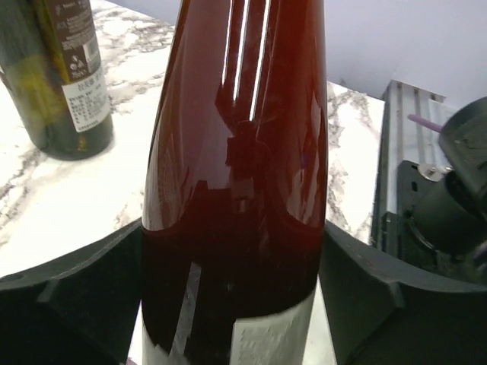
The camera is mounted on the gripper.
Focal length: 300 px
The horizontal offset in the image from the tool tip to the wine bottle at <233, 213> is 3 millimetres to the right.
The left-right offset of the dark label at <71, 17> with respect to the end effector is 110 millimetres to the left.
In the gripper's forward direction, the gap from the tips to the dark label at <71, 17> measures 134 millimetres.
